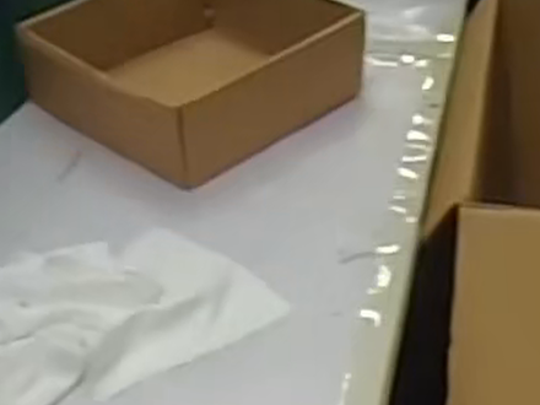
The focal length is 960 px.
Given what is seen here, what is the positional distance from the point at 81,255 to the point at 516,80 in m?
0.514

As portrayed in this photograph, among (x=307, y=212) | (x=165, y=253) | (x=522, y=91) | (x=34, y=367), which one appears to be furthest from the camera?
(x=522, y=91)

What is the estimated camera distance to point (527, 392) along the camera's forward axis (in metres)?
0.610

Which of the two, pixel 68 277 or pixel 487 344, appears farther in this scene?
pixel 487 344

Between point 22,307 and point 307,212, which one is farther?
point 307,212

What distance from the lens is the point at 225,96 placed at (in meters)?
0.661

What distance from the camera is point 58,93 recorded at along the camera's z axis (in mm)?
730

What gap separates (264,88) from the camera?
0.687 meters

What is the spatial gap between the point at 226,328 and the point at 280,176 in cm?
17.0

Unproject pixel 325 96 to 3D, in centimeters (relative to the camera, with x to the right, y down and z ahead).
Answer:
(4.3, -8.2, 73.9)

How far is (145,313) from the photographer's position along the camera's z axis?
54.8 centimetres

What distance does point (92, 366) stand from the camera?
51.9 centimetres

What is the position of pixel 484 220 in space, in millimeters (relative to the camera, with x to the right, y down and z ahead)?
(134, 11, 609)

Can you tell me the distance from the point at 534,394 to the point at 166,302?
240mm

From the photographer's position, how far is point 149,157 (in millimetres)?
671

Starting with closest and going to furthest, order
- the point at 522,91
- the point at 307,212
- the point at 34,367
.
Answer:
1. the point at 34,367
2. the point at 307,212
3. the point at 522,91

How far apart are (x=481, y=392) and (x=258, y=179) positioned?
211 millimetres

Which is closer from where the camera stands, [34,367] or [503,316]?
[34,367]

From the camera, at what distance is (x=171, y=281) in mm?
575

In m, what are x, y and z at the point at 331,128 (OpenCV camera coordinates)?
(0.047, -0.057, 0.738)

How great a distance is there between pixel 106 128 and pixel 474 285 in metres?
0.286

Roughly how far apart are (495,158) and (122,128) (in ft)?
1.349

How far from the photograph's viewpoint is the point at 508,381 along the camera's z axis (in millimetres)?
609
